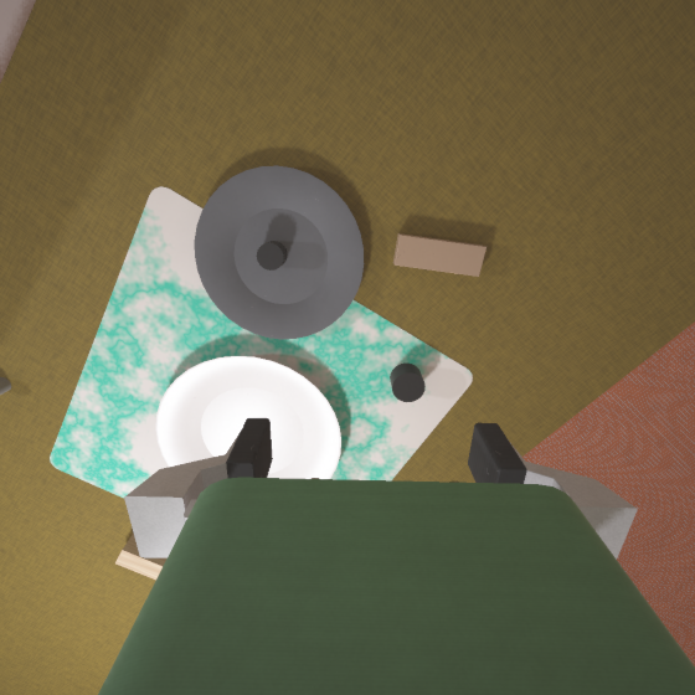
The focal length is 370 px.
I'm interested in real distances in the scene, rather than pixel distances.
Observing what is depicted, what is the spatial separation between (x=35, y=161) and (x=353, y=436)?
468mm

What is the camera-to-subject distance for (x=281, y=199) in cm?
38.4

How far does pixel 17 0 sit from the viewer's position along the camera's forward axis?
0.414 meters

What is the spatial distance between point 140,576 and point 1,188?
58.2 cm

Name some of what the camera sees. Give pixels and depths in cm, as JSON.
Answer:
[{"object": "cap", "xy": [272, 255], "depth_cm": 38.5}, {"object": "plate", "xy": [308, 242], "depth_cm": 40.3}, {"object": "block", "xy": [438, 255], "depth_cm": 39.3}, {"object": "cylinder", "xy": [407, 382], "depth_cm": 43.5}]

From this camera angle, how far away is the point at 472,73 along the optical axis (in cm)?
34.9

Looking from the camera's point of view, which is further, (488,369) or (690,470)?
(690,470)

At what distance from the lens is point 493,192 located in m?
0.386

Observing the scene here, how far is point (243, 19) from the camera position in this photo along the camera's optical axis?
0.337m

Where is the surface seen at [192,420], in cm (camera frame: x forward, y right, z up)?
(48.4, -20.2, -9.5)

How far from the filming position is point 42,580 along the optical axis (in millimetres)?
609

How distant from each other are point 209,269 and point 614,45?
44.6cm

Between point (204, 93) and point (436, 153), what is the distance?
9.23 inches

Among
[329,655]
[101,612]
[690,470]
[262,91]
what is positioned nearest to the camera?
[329,655]

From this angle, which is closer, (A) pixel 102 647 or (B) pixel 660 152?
(B) pixel 660 152

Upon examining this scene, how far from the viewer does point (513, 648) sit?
0.053 metres

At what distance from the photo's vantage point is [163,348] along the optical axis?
455mm

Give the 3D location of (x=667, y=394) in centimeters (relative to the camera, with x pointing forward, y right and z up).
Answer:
(139.3, 120.3, -17.5)
